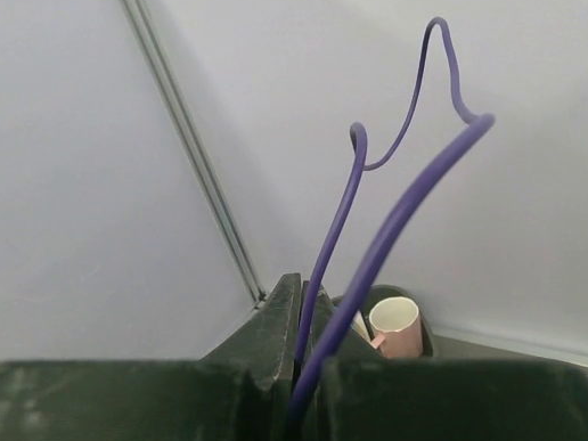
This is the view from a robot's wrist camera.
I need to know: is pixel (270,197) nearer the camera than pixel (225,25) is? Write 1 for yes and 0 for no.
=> 0
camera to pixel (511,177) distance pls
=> 0.622 m
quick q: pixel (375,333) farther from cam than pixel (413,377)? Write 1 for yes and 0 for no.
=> 1
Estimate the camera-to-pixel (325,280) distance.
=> 0.977 m
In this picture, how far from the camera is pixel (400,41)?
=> 0.609 m
